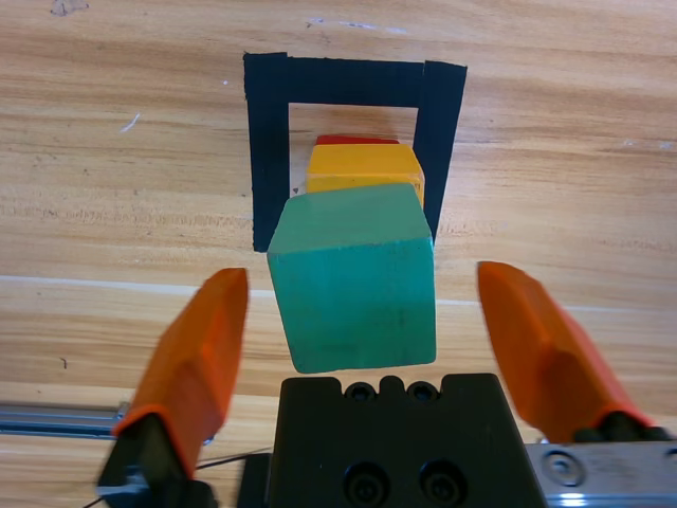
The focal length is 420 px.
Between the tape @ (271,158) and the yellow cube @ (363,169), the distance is 3.5 in.
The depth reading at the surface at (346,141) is 8.1 in.
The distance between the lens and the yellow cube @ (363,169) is 5.5 in.
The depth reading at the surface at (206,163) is 8.5 in.
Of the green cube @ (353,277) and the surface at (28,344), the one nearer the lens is the green cube @ (353,277).
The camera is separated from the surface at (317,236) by 4.1 in.
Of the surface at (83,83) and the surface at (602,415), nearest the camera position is the surface at (602,415).
